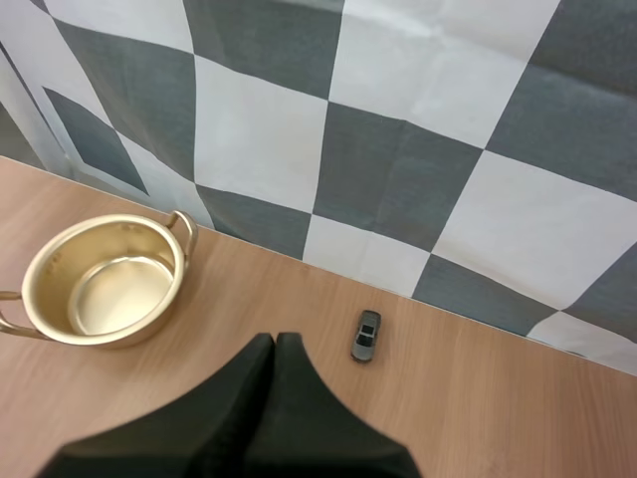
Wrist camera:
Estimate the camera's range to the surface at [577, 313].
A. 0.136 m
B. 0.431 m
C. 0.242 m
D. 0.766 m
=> B. 0.431 m
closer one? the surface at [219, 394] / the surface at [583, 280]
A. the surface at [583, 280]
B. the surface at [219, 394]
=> B. the surface at [219, 394]
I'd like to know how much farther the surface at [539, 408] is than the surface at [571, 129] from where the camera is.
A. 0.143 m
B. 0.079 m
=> A. 0.143 m
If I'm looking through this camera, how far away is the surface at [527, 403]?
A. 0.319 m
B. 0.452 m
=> B. 0.452 m
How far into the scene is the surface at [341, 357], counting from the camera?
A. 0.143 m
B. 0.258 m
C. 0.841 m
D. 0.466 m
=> D. 0.466 m
